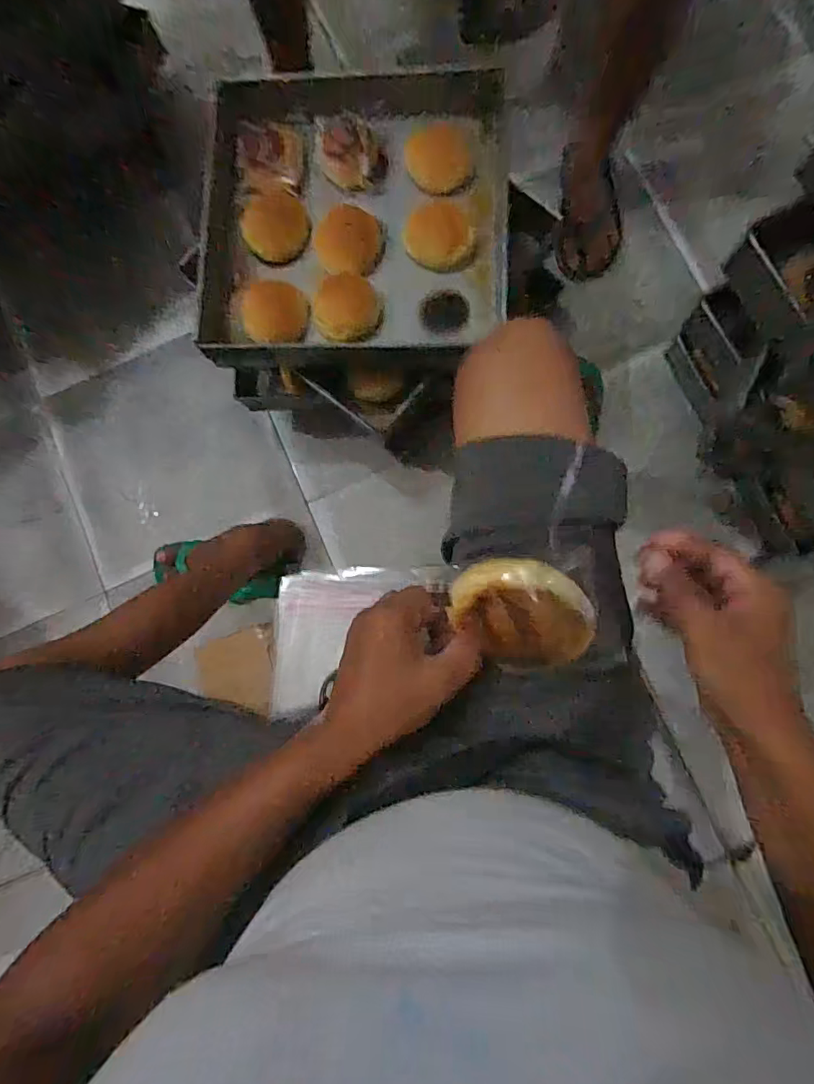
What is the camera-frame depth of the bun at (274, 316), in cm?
72.0
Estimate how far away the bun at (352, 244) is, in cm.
72.9
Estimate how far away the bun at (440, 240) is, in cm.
71.7
